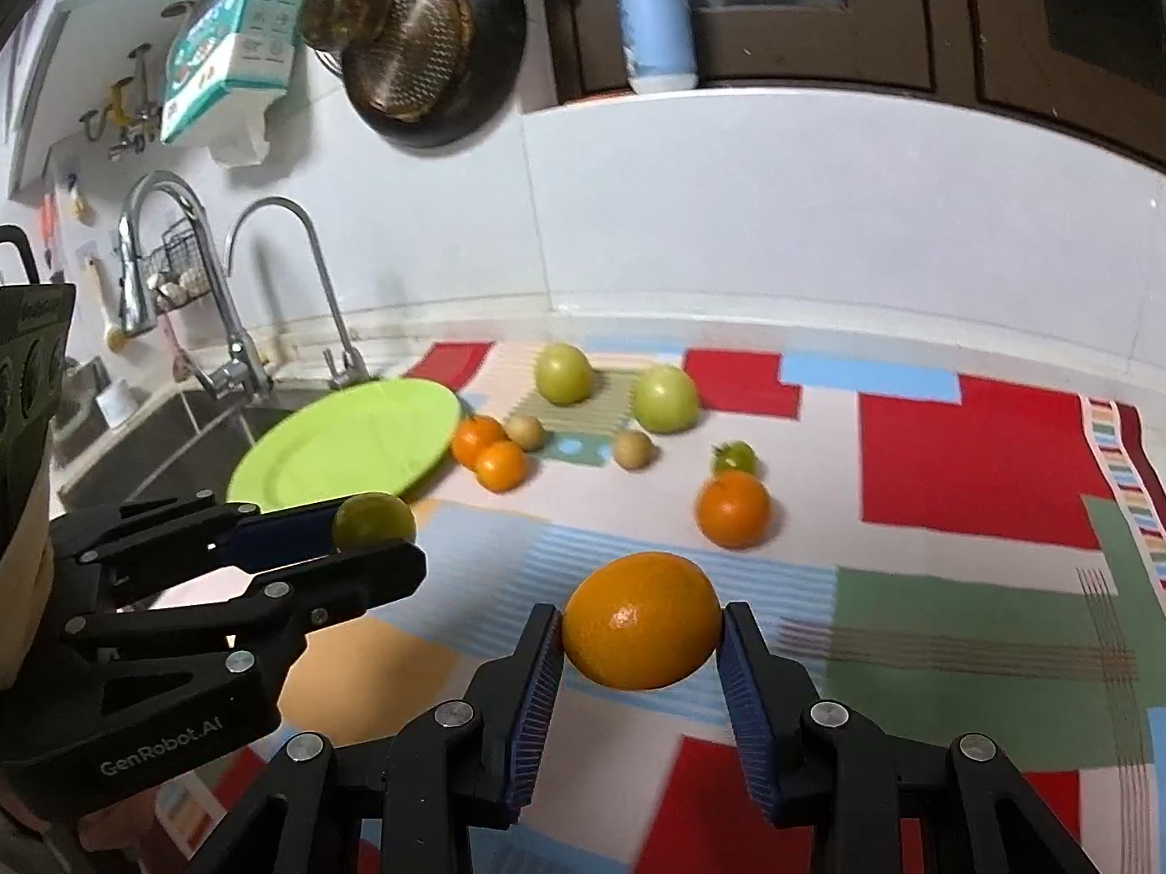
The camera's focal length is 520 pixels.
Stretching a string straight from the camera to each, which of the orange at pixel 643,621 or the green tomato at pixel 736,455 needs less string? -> The orange
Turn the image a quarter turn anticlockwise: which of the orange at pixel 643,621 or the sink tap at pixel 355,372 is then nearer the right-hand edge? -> The orange
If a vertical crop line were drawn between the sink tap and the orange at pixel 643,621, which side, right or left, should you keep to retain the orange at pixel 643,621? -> Right
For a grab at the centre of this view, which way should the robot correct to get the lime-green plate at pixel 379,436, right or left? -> Left
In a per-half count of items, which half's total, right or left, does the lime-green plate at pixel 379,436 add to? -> Left
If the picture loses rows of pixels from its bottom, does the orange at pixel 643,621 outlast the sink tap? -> No
